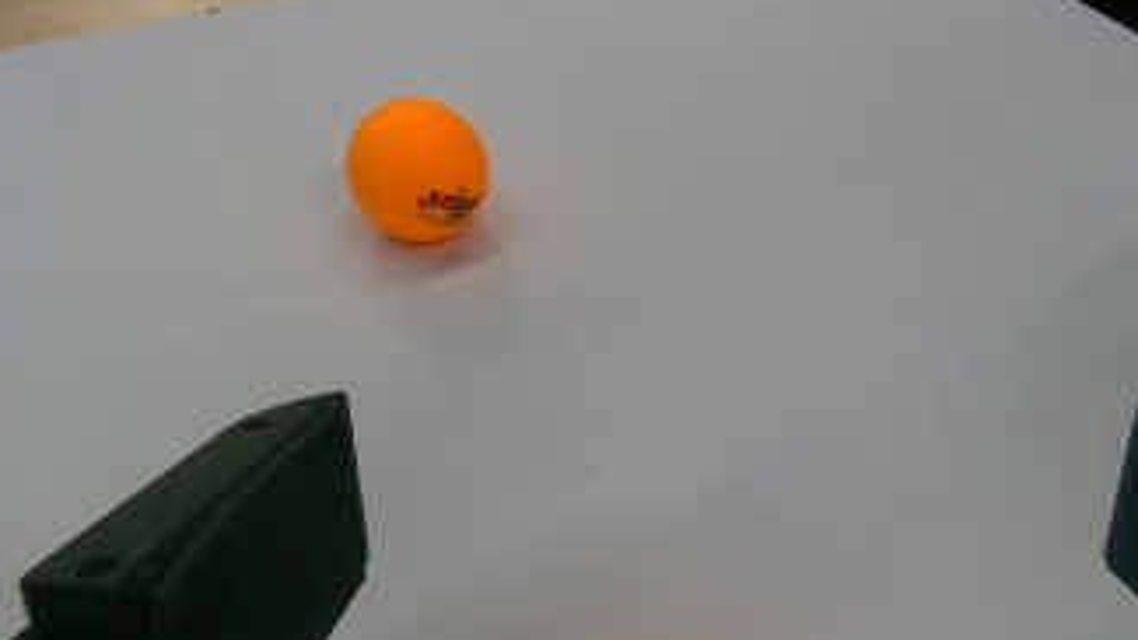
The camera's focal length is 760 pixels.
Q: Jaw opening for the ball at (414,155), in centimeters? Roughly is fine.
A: 4 cm
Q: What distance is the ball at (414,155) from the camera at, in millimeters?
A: 208 mm
